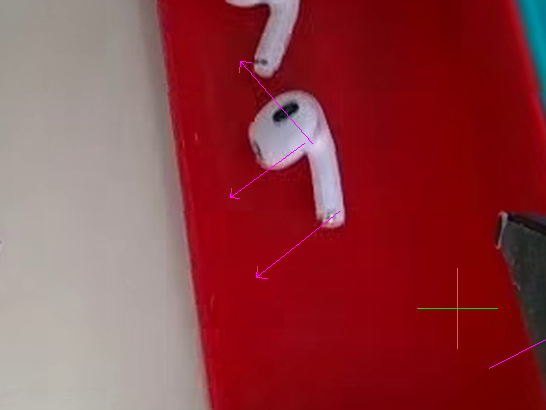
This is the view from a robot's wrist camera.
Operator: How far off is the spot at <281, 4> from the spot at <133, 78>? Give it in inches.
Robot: 1.7 inches.
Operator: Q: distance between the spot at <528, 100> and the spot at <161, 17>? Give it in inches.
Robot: 3.8 inches.
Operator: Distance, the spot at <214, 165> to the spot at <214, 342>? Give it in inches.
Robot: 1.8 inches.
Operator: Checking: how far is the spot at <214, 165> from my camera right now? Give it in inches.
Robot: 7.4 inches.
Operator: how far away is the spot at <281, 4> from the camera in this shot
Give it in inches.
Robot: 7.5 inches.
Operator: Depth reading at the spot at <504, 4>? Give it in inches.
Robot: 7.3 inches.
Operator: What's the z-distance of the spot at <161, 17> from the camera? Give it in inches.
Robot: 7.6 inches.
